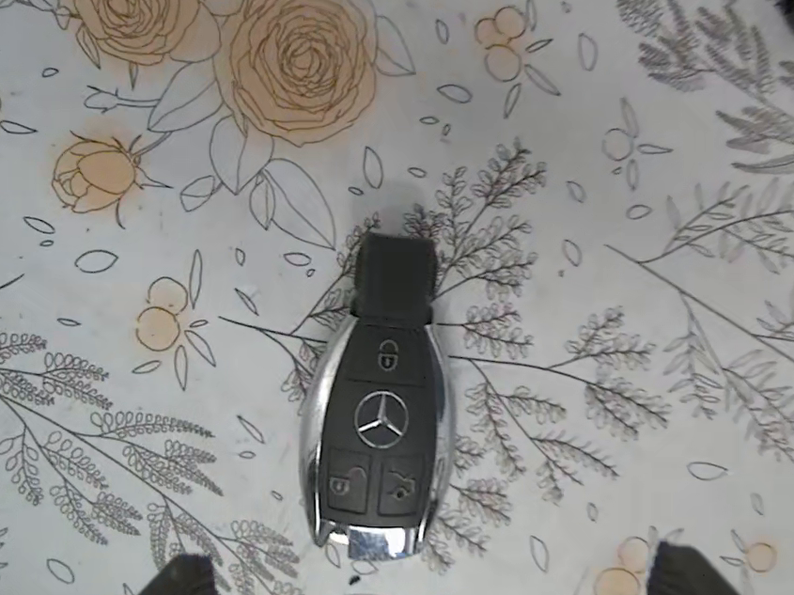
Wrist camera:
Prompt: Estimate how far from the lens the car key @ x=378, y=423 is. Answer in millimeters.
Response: 151 millimeters

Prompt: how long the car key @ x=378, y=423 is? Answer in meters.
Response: 0.074 meters

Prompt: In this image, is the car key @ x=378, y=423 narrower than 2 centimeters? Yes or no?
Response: no

